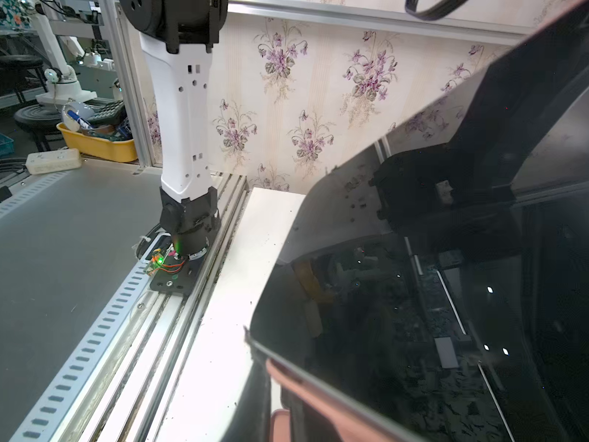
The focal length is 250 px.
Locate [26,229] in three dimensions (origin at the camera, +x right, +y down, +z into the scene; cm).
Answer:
(-54.3, 1.6, 46.8)

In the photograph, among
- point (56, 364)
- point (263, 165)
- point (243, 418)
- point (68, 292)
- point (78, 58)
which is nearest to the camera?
point (243, 418)

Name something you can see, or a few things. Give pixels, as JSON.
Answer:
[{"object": "glossy screen", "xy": [418, 325]}, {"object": "pink case", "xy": [302, 386]}]

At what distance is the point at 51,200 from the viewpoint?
539 mm

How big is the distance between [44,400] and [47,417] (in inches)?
0.84

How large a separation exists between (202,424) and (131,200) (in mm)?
491

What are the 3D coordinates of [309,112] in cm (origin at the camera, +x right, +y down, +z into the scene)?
(3.8, -26.2, 64.1)

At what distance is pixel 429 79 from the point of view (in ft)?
1.940

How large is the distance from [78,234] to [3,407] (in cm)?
29.3

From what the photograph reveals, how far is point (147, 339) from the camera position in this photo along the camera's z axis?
0.354 m

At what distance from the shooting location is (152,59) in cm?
25.8

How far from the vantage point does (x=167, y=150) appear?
329 millimetres

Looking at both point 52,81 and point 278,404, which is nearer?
point 278,404

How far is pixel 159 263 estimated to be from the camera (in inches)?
16.90

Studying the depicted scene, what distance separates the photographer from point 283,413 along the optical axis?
6.6 centimetres

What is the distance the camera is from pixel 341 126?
0.657 meters

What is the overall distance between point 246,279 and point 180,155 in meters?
0.237

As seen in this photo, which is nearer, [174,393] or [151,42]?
[151,42]
